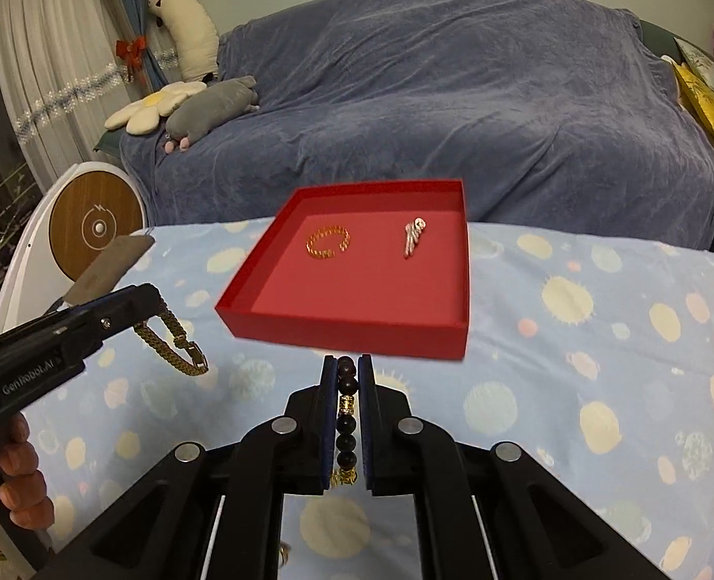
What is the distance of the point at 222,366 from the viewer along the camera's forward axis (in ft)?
0.986

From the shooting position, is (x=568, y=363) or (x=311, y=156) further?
(x=311, y=156)

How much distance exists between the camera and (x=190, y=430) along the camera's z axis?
0.822 feet

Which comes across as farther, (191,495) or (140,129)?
(140,129)

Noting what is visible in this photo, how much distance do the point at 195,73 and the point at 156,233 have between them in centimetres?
142.0

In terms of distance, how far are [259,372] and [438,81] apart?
1.061 meters

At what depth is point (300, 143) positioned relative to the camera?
0.834 metres

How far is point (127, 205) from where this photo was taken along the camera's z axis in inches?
39.24

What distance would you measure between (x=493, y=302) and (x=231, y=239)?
0.391 metres

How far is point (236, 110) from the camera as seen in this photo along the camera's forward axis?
108.8 centimetres

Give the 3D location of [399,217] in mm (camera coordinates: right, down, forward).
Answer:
(59, -99, 427)

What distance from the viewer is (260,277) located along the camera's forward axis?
0.372 m

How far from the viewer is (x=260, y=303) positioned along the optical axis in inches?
14.15

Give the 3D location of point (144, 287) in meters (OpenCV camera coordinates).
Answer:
(-0.113, -0.001, 0.142)

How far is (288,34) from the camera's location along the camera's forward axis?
3.557ft

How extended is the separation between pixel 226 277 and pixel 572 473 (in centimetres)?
44.5

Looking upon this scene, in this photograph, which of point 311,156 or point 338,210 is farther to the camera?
point 311,156

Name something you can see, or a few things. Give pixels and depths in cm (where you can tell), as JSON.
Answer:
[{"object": "watch band", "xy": [171, 344]}, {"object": "tray", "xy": [346, 334], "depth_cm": 26.6}, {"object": "dark bead bracelet", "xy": [346, 411]}]
